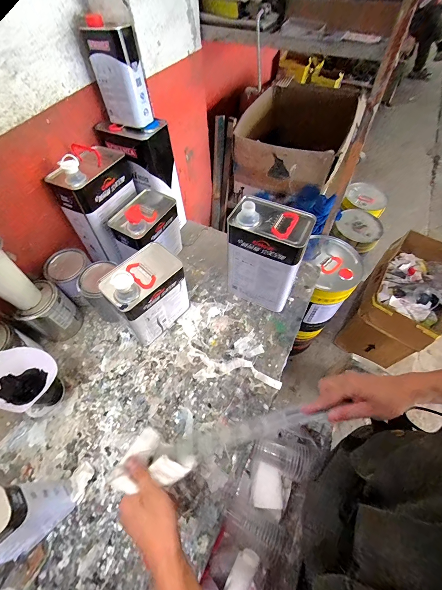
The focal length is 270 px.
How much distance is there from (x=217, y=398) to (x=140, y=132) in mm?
653

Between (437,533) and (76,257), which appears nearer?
(437,533)

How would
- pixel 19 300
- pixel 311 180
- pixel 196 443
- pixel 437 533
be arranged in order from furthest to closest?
pixel 311 180, pixel 19 300, pixel 196 443, pixel 437 533

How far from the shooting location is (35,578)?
0.468 meters

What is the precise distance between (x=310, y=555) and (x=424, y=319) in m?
1.047

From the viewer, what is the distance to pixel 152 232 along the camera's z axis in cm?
66.9

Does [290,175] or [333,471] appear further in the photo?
[290,175]

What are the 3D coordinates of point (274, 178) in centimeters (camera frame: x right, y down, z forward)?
(19.0, -41.2, 94.7)

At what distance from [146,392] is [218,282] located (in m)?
0.342

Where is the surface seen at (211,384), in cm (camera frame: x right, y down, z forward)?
(-2.2, 20.0, 62.4)

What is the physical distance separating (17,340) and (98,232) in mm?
300

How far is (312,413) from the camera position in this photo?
428 millimetres

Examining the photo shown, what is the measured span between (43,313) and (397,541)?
677mm

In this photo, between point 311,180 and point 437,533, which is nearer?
point 437,533

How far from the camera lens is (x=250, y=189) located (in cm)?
103.6

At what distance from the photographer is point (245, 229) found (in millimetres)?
550

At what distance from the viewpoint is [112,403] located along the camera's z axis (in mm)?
608

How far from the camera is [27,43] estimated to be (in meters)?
0.470

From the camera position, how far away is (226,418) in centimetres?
58.8

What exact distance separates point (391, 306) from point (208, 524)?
1.075m

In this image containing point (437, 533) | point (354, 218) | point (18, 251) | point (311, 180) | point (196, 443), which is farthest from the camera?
point (354, 218)

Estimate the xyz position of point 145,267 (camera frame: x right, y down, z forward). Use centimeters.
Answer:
(-16.3, -6.0, 57.9)

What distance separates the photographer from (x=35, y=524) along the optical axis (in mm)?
481
